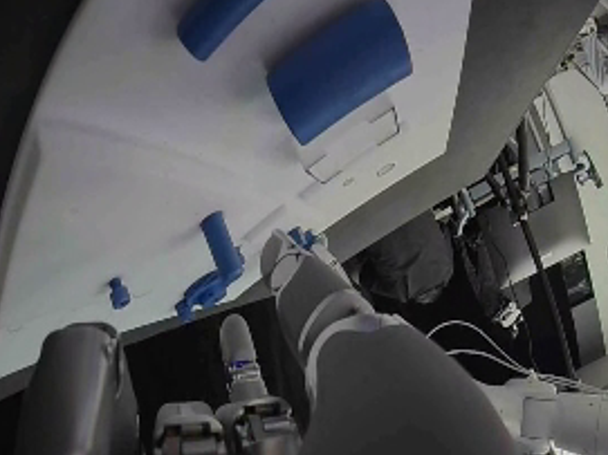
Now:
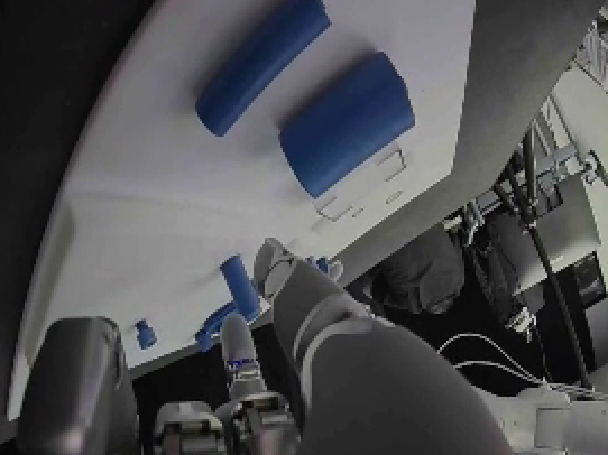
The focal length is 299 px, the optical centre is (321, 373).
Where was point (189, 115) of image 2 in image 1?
[170, 40]
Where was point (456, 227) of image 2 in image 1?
[446, 218]
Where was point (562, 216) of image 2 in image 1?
[552, 213]
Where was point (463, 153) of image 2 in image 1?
[457, 132]
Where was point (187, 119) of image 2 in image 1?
[167, 45]
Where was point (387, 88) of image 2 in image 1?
[384, 32]
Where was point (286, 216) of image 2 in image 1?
[272, 176]
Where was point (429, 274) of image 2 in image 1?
[418, 263]
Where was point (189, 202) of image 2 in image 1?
[168, 146]
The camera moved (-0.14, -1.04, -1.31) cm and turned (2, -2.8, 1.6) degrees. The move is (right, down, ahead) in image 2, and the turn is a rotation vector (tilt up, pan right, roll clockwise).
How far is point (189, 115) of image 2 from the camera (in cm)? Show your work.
In image 1: (170, 40)
Lens distortion: too large to triangulate
Estimated depth ≈ 9.2 cm
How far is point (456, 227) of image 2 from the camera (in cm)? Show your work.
In image 1: (446, 218)
Lens distortion: too large to triangulate
Estimated depth ≈ 156.7 cm
